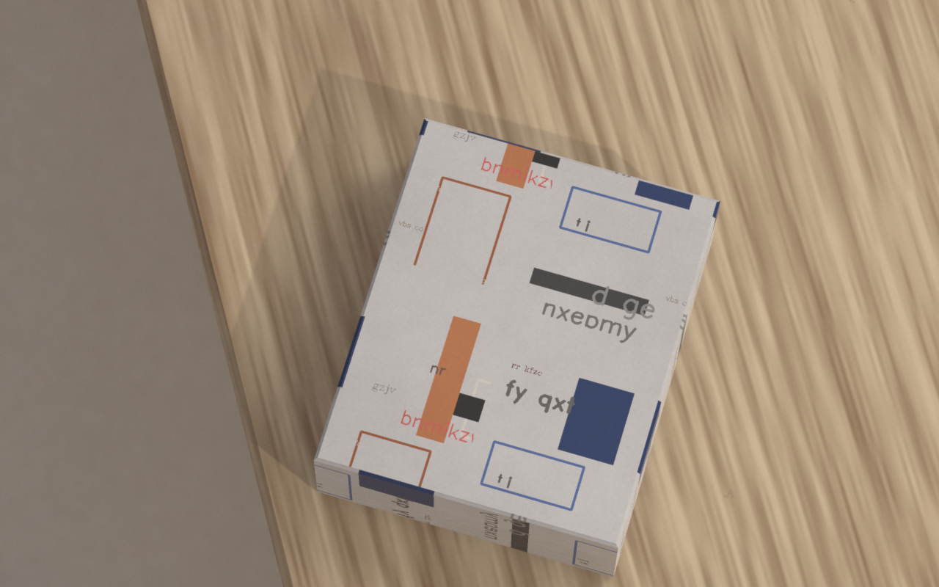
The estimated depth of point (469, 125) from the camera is 961 mm.
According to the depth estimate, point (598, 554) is 907 mm from the camera.
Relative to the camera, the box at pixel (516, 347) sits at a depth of 912 mm.
